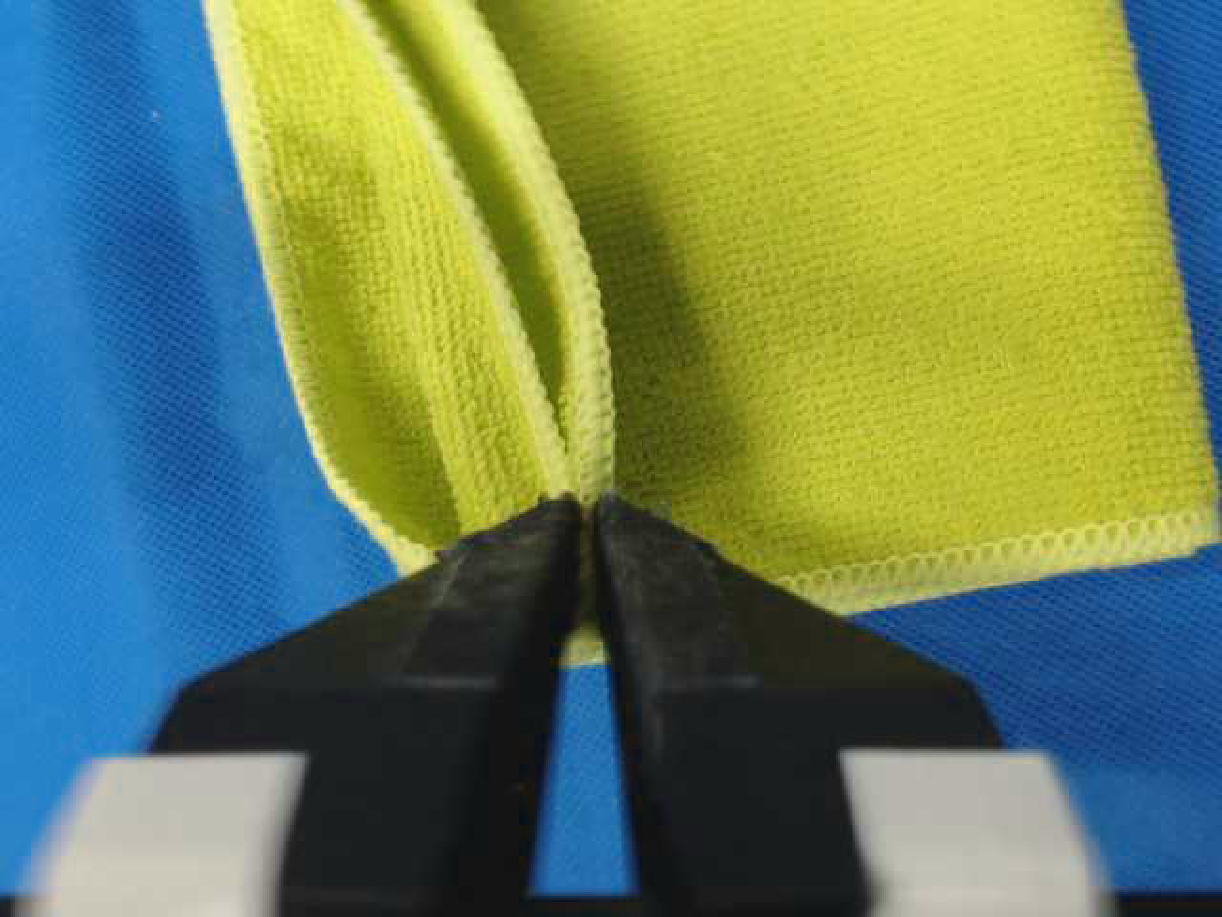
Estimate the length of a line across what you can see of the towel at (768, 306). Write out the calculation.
Actual size ≈ 13.7 cm
Edges: (275, 306), (1182, 306)
Size in the image = 1182 − 275 = 907 px
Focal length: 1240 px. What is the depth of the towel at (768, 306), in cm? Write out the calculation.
Distance from the camera = focal length × actual size / size in the image = 1240 × 13.7 / 907 = 18.7 cm
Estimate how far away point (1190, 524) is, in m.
0.181
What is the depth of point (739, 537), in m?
0.192
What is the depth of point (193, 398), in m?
0.223
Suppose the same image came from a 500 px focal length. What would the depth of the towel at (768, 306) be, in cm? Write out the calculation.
Distance from the camera = focal length × actual size / size in the image = 500 × 13.7 / 907 = 7.6 cm
